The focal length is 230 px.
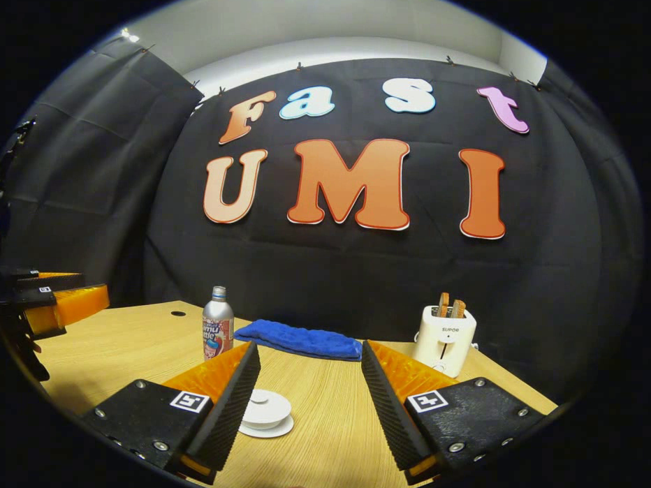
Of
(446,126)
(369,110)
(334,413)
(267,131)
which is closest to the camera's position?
(334,413)

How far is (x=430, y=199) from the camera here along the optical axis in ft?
1.833

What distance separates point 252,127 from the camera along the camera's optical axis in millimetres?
813

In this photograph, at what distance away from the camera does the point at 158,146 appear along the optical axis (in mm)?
795

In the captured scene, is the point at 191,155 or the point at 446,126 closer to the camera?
the point at 446,126

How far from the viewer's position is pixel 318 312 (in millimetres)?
659

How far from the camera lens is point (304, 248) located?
67.3cm

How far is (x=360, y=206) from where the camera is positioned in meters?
0.629

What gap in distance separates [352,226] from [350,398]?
1.625 ft

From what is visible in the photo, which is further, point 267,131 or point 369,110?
point 267,131

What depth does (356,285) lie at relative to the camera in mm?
630

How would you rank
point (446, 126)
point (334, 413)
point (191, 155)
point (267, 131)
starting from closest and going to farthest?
point (334, 413) → point (446, 126) → point (267, 131) → point (191, 155)

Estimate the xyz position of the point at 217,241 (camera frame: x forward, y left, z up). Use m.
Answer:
(0.767, 0.403, 0.013)

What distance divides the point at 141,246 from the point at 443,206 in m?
1.248

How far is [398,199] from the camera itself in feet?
1.931

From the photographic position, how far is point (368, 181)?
619mm

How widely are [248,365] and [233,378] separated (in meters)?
0.021

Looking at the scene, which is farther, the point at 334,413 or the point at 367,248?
the point at 367,248

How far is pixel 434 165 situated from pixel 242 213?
0.650m

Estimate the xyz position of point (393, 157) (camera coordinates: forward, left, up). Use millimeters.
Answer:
(596, -205, 290)

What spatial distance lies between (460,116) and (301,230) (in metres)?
0.723

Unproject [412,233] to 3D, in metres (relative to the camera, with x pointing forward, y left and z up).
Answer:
(0.580, -0.239, 0.033)

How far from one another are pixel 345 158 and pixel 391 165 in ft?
0.482
